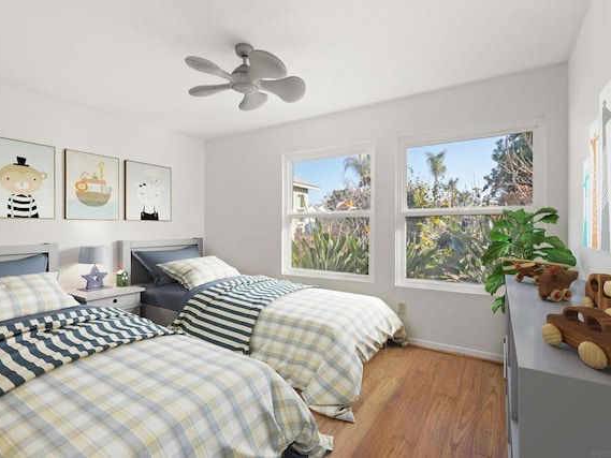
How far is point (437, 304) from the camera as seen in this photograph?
3040 millimetres

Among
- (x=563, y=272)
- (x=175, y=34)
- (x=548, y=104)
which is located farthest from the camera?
(x=548, y=104)

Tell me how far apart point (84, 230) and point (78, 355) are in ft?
7.03

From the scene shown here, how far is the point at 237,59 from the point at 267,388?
2250 millimetres

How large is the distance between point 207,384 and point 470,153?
284cm

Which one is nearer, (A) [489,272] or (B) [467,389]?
(B) [467,389]

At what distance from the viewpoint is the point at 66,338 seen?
5.80 feet

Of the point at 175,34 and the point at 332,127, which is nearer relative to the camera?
the point at 175,34

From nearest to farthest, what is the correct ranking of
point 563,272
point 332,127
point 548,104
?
point 563,272
point 548,104
point 332,127

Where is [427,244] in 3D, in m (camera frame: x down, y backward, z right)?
(0.15, -3.17, 1.19)

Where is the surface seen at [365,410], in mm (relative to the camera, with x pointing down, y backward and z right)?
(1161, -2081, 384)

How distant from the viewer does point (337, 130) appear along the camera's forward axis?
11.7 feet

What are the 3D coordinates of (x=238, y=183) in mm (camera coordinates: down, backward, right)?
(-596, -4275, -880)

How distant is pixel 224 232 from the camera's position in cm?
439

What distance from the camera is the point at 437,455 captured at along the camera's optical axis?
1693 mm

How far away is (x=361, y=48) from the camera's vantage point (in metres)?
2.27

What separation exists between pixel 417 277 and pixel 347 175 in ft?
4.33

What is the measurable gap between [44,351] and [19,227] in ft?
6.00

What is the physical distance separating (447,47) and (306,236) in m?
2.33

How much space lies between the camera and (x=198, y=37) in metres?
2.13

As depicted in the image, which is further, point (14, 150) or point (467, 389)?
point (14, 150)

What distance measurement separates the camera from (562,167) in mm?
2529

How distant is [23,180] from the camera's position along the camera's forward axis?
2.85 m
